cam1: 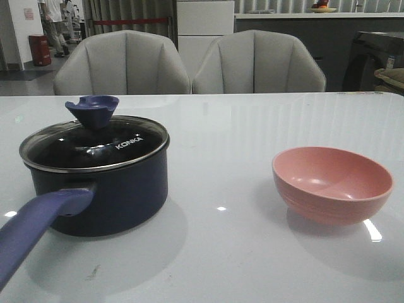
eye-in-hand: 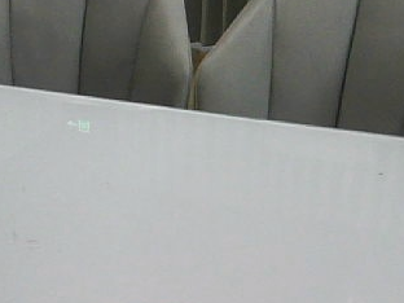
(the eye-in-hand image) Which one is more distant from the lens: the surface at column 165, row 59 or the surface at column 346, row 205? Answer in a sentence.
Between the surface at column 346, row 205 and the surface at column 165, row 59, the one that lies farther from the camera is the surface at column 165, row 59.
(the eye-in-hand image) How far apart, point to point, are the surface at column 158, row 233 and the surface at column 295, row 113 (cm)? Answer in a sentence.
The straight-line distance between the surface at column 158, row 233 and the surface at column 295, row 113 is 41.6 cm.
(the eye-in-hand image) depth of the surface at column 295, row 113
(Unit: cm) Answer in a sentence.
The estimated depth of the surface at column 295, row 113 from the camera is 93.1 cm.
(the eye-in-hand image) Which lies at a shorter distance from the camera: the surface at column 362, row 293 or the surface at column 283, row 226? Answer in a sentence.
Comparing the surface at column 362, row 293 and the surface at column 283, row 226, the smaller distance from the camera belongs to the surface at column 362, row 293.
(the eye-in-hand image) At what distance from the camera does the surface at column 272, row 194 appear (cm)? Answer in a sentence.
Looking through the camera, the surface at column 272, row 194 is about 65.6 cm away.
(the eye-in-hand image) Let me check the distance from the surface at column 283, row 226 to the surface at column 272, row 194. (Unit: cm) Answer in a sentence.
distance from the surface at column 283, row 226 to the surface at column 272, row 194 is roughly 6.5 cm
